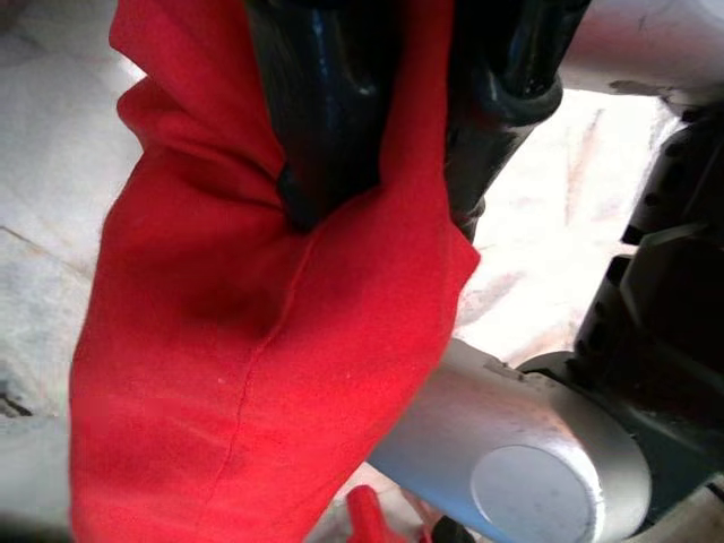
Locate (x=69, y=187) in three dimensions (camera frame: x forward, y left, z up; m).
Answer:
(0.675, 0.452, 0.126)

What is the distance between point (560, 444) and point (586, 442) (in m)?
0.012

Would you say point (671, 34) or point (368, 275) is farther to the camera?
point (671, 34)

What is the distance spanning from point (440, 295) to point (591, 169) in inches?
39.09

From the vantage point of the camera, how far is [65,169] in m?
0.664

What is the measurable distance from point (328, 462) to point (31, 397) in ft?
3.065

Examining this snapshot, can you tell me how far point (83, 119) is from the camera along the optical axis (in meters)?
0.645

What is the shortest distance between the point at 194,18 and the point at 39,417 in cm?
98.3

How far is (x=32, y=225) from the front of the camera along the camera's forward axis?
2.235 feet

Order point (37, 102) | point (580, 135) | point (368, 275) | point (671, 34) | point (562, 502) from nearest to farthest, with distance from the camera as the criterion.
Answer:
point (368, 275), point (671, 34), point (562, 502), point (37, 102), point (580, 135)

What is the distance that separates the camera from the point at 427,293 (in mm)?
62

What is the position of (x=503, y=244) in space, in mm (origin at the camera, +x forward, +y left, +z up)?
(955, -295, 53)

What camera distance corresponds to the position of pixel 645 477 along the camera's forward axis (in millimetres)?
209

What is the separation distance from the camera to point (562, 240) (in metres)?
0.983

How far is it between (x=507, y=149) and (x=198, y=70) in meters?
0.058

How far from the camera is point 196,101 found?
3.43 inches

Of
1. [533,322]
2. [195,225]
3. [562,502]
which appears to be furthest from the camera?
[533,322]

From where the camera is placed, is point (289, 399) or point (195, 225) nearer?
point (289, 399)

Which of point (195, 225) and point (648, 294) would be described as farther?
point (648, 294)

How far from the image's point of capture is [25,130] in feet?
2.069

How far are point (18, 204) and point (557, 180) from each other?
0.950 m

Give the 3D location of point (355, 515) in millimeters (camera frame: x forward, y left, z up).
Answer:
(1057, 24, -583)

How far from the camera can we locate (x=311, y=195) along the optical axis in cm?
6.9
